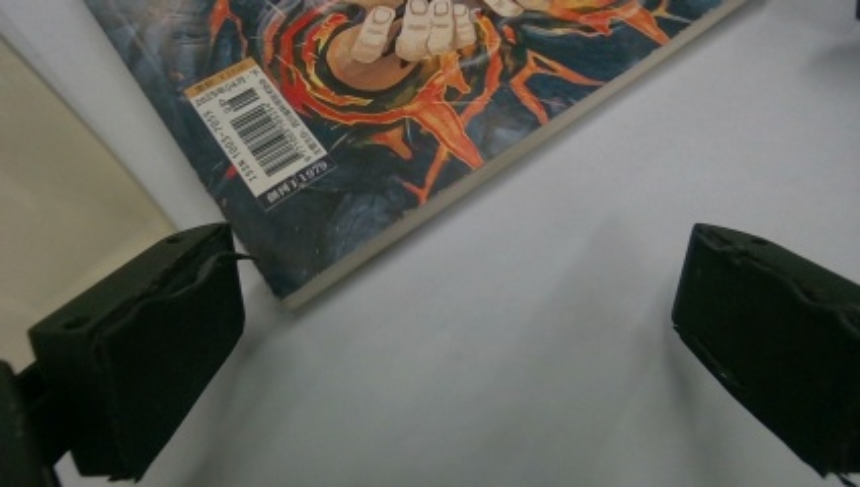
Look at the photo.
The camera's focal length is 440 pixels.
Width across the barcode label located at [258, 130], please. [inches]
0.8

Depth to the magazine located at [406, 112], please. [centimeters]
12.0

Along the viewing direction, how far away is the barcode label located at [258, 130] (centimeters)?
11.7

